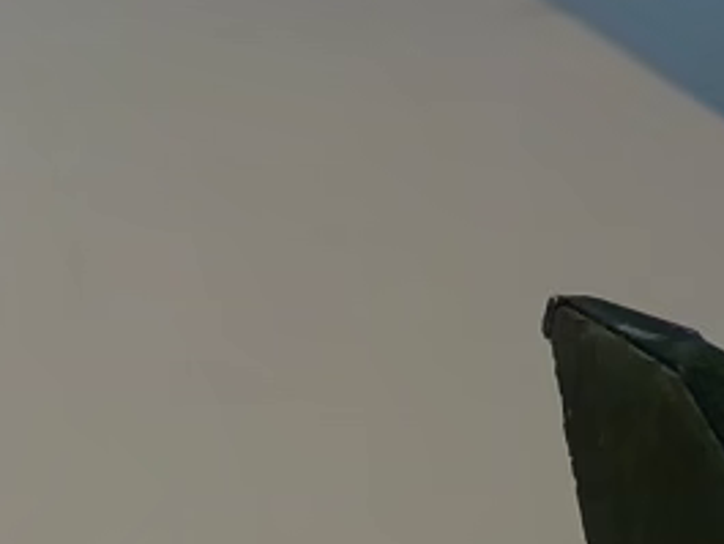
Could you estimate how far point x=299, y=99 is from the camera in centimetres? Return JSON. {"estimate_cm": 45.4}
What's the range from the camera to point x=116, y=261 in centimetres? Return JSON. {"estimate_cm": 34.3}
From point x=116, y=261, how far is point x=274, y=25 in centimetres? Return JSON. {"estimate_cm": 21.3}
Range to point x=75, y=88 in centimetres? Return JSON. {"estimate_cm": 44.9}
Estimate depth: point x=484, y=318. Answer in centimetres. Return JSON. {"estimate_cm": 33.1}
